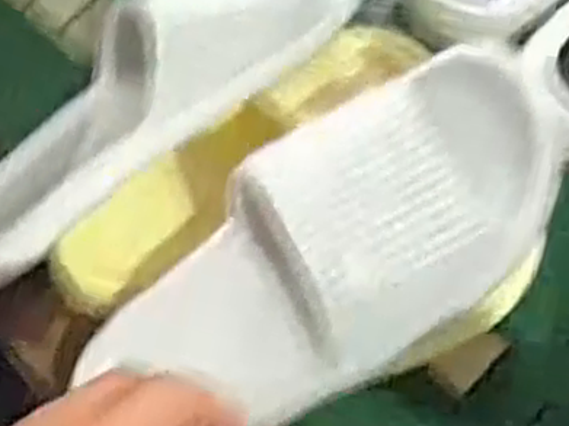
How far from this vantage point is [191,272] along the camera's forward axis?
1.806 feet

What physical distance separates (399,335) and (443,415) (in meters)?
0.100

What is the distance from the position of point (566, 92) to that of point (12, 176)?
1.045 ft

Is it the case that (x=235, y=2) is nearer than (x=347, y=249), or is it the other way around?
(x=347, y=249)

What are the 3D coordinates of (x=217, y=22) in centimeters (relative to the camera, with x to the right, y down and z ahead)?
(-3.5, -9.9, 54.2)

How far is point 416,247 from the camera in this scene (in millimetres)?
503

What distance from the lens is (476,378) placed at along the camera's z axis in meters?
0.592

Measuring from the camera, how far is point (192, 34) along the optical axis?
540 millimetres

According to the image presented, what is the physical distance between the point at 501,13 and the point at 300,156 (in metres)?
0.175

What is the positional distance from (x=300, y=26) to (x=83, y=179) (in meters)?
0.143

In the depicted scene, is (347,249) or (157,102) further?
(157,102)

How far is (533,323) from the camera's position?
0.590 meters

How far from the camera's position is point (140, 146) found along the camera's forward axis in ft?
1.841

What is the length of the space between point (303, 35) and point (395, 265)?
0.458ft

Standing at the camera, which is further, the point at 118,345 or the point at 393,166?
the point at 118,345

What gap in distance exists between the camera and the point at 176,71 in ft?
1.793

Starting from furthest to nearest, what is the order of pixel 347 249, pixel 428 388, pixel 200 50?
pixel 428 388
pixel 200 50
pixel 347 249

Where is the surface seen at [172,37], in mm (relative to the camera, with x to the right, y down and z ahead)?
(-58, -91, 539)

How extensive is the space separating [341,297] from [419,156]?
77 millimetres

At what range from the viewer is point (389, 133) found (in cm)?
50.2

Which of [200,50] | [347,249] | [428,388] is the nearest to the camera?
[347,249]

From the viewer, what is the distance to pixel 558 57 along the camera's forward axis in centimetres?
59.6

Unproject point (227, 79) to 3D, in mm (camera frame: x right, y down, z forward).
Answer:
(-30, -71, 556)
